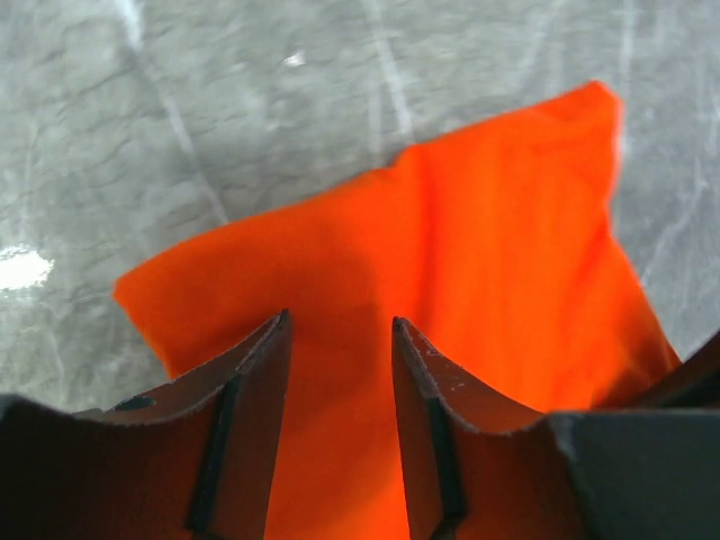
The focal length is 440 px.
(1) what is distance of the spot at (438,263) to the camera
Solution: 7.5in.
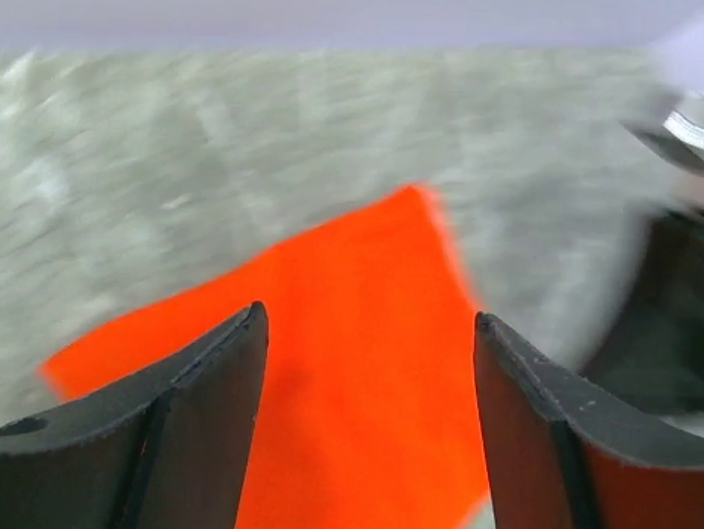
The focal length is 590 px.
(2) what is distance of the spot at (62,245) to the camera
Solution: 12.0in.
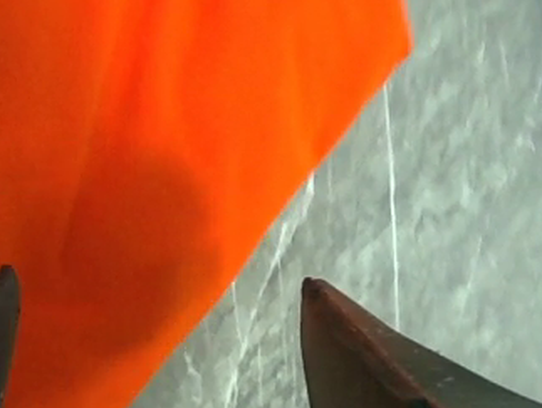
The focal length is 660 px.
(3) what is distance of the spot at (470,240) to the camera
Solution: 14.7in.
